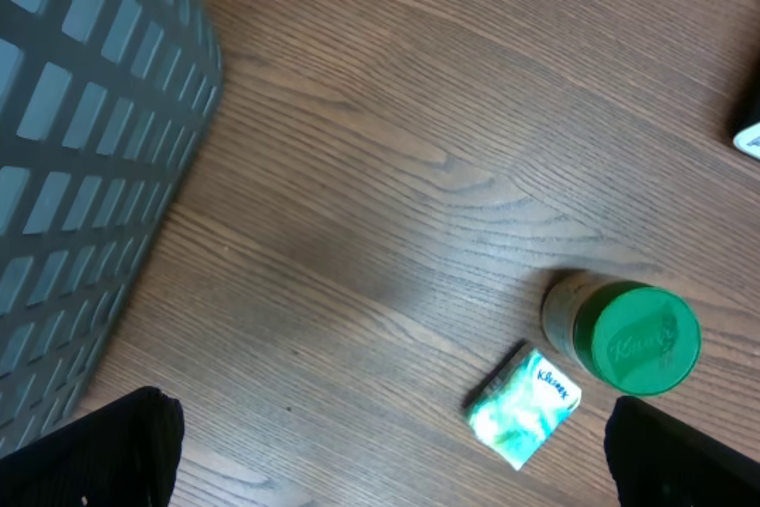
**How wide does the tissue pack at [527, 410] measure? Measure in inches.**
2.9 inches

**depth of the jar at [622, 338]
Measure in inches.**
10.4 inches

**which one closer to camera, the tissue pack at [527, 410] or the grey basket at [51, 169]?**
the grey basket

**What is the distance between the jar at [622, 338] and the tissue pack at [527, 410], measured point to point? Measure in inches.**
3.6 inches

